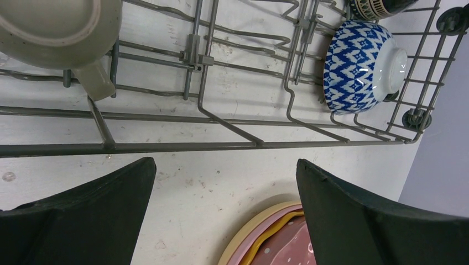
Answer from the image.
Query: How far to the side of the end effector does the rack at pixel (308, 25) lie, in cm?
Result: right: 8.6
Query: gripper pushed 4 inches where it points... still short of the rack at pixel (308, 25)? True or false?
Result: true
